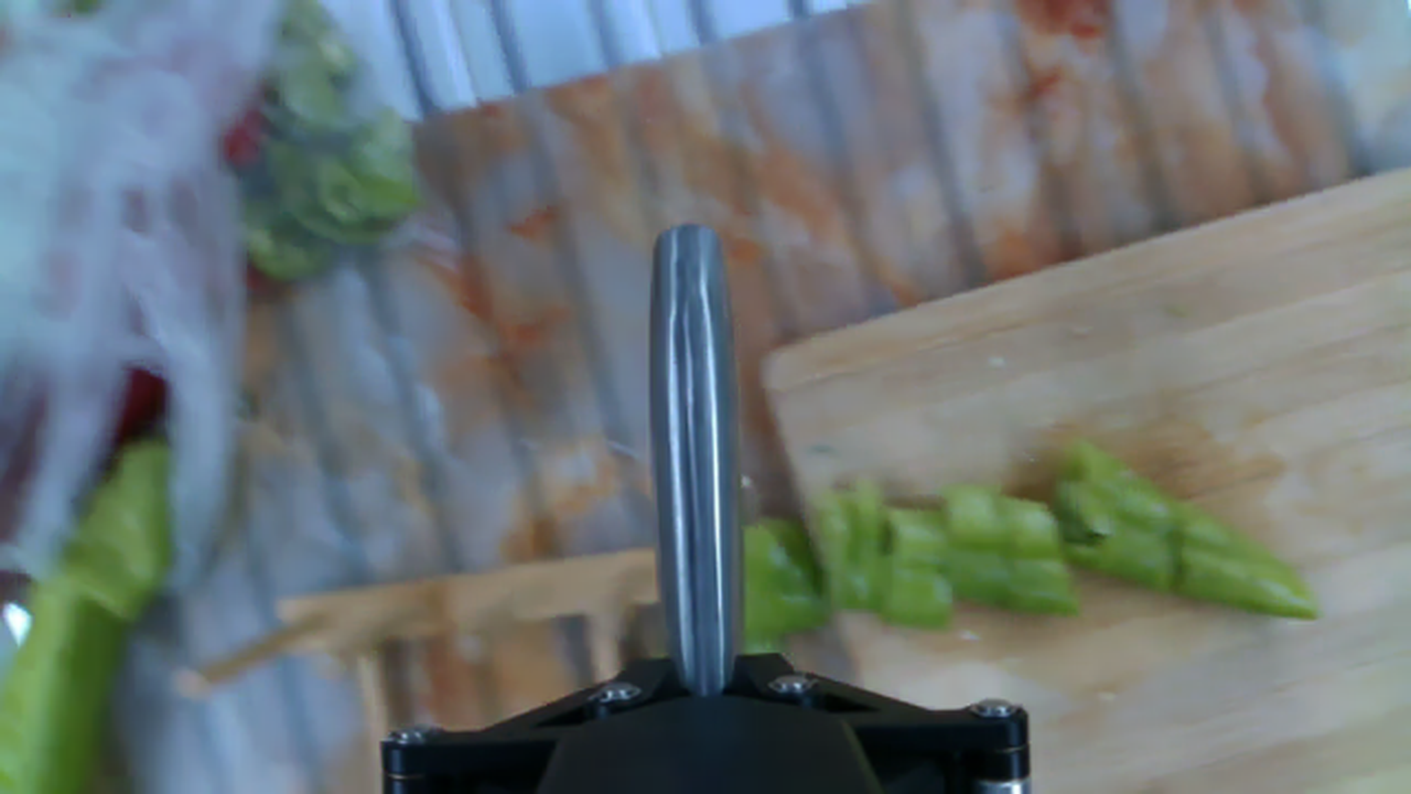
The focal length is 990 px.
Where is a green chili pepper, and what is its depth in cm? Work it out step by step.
Pixel: (1138, 537)
Opposite edges: (1058, 488), (1264, 612)
Size in pixels = sqrt((1264 - 1058)**2 + (612 - 488)**2) = 240 px
True size ~ 9.2 cm
Depth = focal length * true size / size in pixels = 990 * 9.2 / 240 = 38.0 cm
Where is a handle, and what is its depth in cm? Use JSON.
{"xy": [697, 576], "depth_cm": 14.7}
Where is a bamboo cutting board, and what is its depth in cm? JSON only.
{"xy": [1202, 349], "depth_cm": 39.0}
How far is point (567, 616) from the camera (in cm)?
41.4
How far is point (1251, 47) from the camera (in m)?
0.407
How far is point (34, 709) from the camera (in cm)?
38.2
